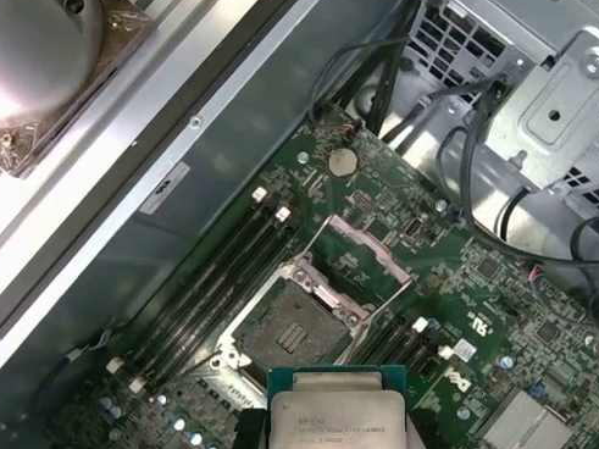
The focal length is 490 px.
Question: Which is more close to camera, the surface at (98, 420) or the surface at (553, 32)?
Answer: The surface at (553, 32)

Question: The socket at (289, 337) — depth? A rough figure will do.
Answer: 324 millimetres

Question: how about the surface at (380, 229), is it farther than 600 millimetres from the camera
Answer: No

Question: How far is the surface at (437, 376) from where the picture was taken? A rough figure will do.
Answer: 292 millimetres

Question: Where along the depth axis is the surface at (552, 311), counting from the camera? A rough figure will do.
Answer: 318 millimetres

